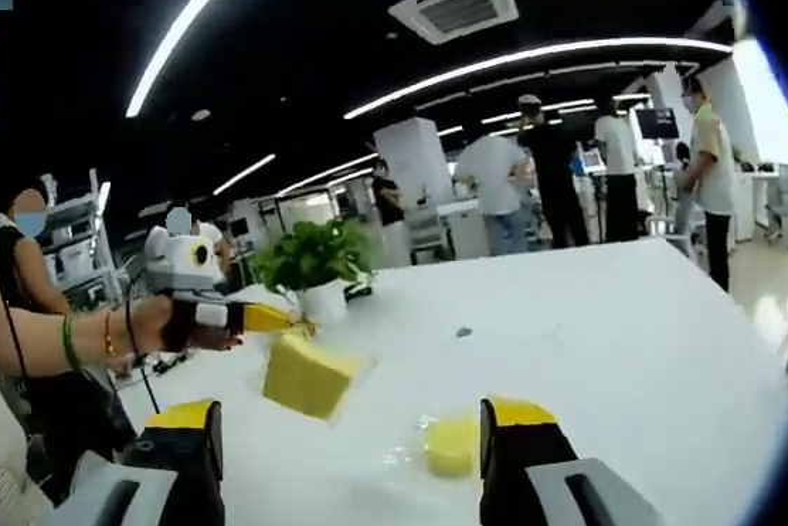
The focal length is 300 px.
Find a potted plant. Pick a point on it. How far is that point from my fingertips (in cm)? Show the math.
Where the fingertips would meet: at (375, 394), depth ≈ 12.8 cm
Potted plant: at (309, 263), depth ≈ 79.5 cm
Forward = object depth − fingertip depth = 79.5 − 12.8 = 66.7 cm
Right of the fingertips ≈ -12.2 cm
Down from the fingertips ≈ -8.1 cm
Distance = √(forward² + right² + down²) = √(66.7² + (-12.2)² + (-8.1)²) = 68.3 cm
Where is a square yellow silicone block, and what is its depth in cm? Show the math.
Pixel: (309, 377)
Edge pixels: (269, 358), (344, 393)
Apparent size = √((344 − 269)² + (393 − 358)²) = 83 px
Physical size ≈ 8.4 cm
Depth = focal length × physical size ÷ apparent size = 300 × 8.4 ÷ 83 = 30.4 cm
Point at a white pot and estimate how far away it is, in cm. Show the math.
Pixel: (322, 302)
Edge pixels: (302, 311), (343, 297)
Apparent size = √((343 − 302)² + (311 − 297)²) = 43 px
Physical size ≈ 13.7 cm
Depth = focal length × physical size ÷ apparent size = 300 × 13.7 ÷ 43 = 95.6 cm
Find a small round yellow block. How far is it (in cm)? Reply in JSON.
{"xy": [451, 440], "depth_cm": 30.1}
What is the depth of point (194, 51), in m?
1.785
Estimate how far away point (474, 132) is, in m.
5.372
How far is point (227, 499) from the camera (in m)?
0.311
